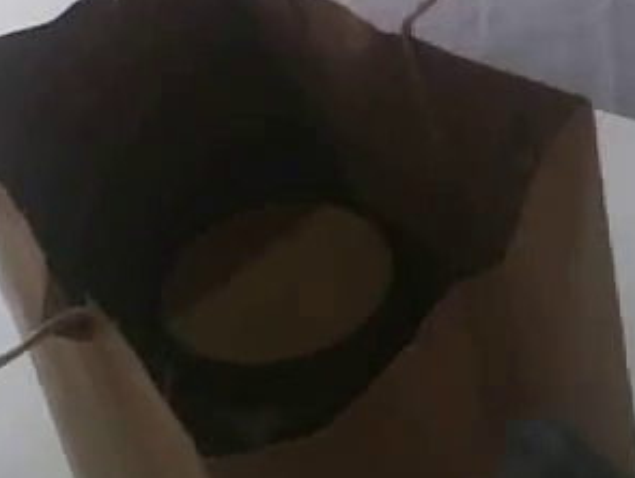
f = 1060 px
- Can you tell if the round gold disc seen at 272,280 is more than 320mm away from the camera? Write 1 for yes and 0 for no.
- 1
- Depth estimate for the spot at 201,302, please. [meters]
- 0.416m
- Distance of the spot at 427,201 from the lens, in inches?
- 15.9in
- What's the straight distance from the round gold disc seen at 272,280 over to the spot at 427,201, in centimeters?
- 6.7cm
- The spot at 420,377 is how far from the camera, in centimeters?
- 23.6cm
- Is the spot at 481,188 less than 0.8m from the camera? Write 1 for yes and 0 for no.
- 1
